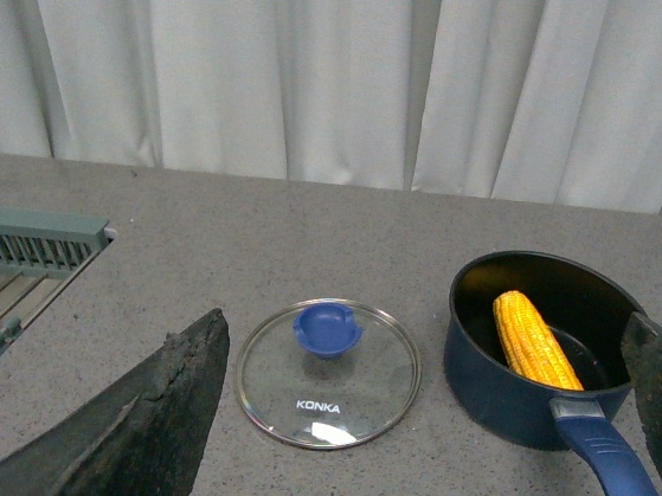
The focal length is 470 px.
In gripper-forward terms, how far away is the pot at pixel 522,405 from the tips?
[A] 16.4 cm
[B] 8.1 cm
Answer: [A]
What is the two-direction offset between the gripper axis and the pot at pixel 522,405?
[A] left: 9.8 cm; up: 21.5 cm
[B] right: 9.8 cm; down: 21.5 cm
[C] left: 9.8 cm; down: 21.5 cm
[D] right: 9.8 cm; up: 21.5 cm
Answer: [B]
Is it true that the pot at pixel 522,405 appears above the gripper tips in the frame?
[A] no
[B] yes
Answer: [A]
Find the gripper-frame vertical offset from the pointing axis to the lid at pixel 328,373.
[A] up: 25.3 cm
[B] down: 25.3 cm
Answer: [B]
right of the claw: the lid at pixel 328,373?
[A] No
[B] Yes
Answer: [A]
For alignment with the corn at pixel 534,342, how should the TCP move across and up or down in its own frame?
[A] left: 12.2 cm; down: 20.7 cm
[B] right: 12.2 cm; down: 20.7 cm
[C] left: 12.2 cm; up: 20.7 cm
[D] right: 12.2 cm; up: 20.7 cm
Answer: [B]
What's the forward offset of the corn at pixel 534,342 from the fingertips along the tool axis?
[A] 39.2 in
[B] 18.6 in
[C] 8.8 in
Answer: [C]
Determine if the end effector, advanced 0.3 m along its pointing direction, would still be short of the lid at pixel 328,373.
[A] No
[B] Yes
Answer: [A]
